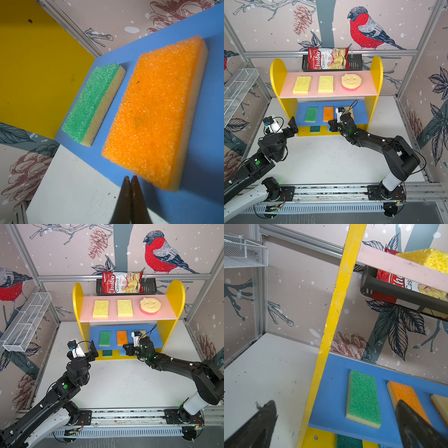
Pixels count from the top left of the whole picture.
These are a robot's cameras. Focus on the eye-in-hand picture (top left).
Any idea how wide the orange sponge located at (154, 108) is? 6.9 centimeters.
Quick one: depth of the orange sponge located at (154, 108)? 10.2 centimeters.
In the real world, how long is the orange sponge located at (154, 108)? 10.9 centimeters.
